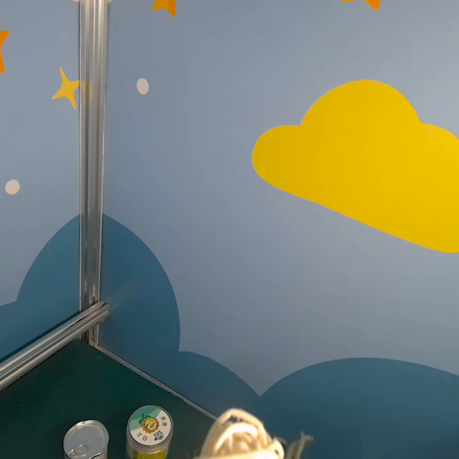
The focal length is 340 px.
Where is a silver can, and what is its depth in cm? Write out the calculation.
Position in the image: (87, 438)
Edges: (63, 451), (106, 451)
Span in the image = 106 − 63 = 43 px
True span ≈ 6.9 cm
Depth = focal length × true span / span in the image = 340 × 6.9 / 43 = 54.6 cm
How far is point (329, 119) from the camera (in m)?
0.481
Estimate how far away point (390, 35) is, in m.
0.418
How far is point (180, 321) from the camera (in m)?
0.748
